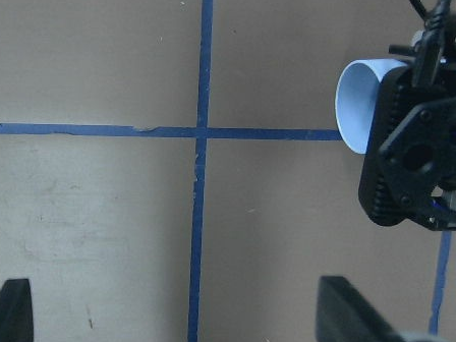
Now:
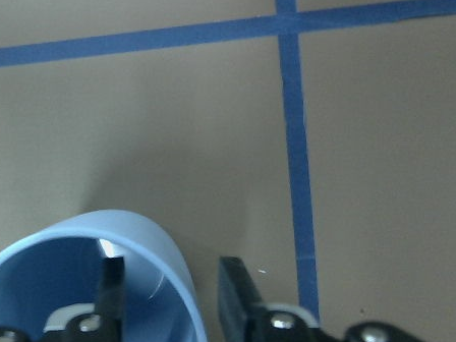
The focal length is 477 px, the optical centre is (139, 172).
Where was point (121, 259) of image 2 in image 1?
moved
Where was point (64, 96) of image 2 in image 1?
out of view
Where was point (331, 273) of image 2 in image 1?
[221, 7]
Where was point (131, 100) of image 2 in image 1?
out of view
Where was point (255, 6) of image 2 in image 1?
out of view
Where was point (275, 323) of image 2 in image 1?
on the gripper
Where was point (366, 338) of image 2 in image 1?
on the gripper
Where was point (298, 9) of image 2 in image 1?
out of view
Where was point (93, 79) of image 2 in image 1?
out of view
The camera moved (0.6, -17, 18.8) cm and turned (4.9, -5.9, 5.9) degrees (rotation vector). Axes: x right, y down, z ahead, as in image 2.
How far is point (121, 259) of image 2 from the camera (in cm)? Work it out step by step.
In image 1: it moved, so can't triangulate
Estimated depth ≈ 15.6 cm
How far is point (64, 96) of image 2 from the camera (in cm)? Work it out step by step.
In image 1: out of view, so can't triangulate
Estimated depth ≈ 24.5 cm
